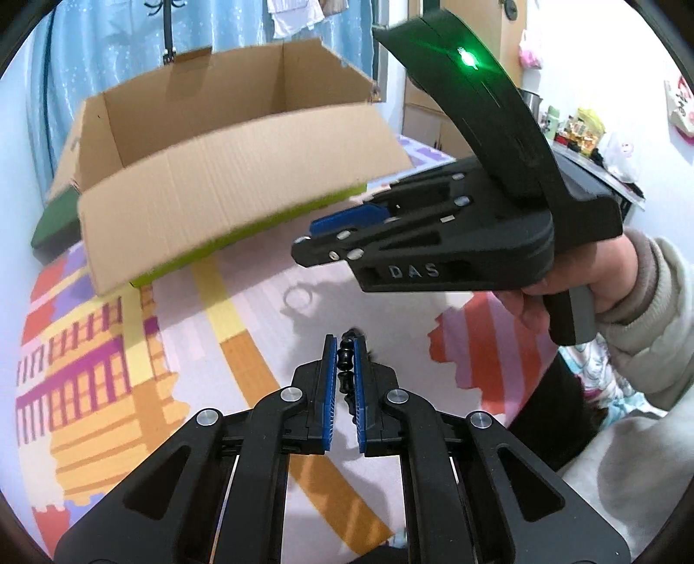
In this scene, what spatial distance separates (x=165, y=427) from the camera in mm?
137

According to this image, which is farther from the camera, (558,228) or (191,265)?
(191,265)

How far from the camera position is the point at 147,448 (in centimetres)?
12.3

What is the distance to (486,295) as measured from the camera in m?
0.223

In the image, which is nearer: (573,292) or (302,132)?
(573,292)

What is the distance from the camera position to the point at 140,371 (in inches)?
6.38

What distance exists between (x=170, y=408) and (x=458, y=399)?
203mm

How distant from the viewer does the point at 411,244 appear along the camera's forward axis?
0.344ft

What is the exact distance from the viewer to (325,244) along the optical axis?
0.153 meters

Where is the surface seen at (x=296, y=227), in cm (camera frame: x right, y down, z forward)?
(-5.0, -6.1, 28.3)

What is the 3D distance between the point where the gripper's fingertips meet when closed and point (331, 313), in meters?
0.080

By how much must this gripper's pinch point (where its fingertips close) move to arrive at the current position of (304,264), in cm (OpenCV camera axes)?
(-2.5, -4.7, 4.3)

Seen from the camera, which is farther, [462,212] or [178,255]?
[178,255]

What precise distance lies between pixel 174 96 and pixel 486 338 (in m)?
0.502

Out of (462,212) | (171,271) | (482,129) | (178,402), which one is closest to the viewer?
(482,129)

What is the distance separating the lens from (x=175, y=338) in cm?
18.7

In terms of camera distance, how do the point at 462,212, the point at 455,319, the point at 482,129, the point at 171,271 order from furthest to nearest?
the point at 171,271 → the point at 455,319 → the point at 462,212 → the point at 482,129

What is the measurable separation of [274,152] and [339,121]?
3.00 inches

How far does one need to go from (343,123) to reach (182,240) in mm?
179

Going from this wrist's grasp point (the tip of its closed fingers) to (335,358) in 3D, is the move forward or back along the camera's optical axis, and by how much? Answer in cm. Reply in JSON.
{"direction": "back", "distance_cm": 2.5}

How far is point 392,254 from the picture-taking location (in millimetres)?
101

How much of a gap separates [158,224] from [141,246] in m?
0.020

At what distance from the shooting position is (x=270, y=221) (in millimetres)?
279

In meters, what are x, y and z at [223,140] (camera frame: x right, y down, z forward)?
(-0.097, -0.116, 0.180)

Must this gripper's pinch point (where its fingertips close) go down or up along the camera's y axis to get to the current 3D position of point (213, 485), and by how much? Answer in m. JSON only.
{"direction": "down", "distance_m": 0.019}

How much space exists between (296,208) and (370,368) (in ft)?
0.760

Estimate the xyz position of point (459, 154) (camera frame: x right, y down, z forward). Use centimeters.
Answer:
(75.1, -82.7, 146.4)
